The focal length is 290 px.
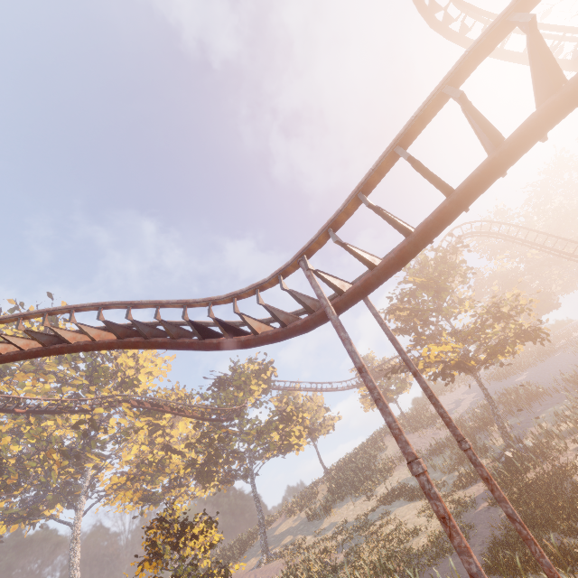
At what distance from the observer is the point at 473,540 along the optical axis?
13938mm

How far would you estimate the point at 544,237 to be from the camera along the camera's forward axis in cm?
4566

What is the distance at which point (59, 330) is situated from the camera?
28.5ft

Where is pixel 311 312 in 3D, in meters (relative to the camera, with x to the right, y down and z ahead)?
(0.51, 0.53, 6.62)

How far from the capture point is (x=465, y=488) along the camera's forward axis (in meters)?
20.1

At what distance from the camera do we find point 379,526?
21547mm

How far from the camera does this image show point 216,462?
29.8 metres

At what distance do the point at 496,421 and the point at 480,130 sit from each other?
24939mm

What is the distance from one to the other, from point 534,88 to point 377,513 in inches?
1189

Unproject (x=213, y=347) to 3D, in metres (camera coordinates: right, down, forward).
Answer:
(-2.06, 1.59, 7.91)

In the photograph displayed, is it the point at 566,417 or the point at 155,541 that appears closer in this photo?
the point at 155,541

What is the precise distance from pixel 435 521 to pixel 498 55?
24940 mm

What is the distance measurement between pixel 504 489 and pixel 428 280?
13552 mm

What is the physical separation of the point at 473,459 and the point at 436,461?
1141 inches

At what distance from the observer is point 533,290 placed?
177 ft

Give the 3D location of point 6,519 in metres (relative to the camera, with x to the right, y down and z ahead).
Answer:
(-32.29, 26.40, 33.06)

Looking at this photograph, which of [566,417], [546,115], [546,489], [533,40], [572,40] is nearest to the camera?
[533,40]

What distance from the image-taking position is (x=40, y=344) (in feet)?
32.2

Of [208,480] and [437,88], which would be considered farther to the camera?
[208,480]

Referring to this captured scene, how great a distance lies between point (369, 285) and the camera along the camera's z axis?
18.9ft

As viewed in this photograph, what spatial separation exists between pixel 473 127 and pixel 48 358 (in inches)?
2208

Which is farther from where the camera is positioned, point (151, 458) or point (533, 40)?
point (151, 458)

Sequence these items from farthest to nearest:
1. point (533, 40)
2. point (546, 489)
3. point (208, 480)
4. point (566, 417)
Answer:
point (208, 480), point (566, 417), point (546, 489), point (533, 40)
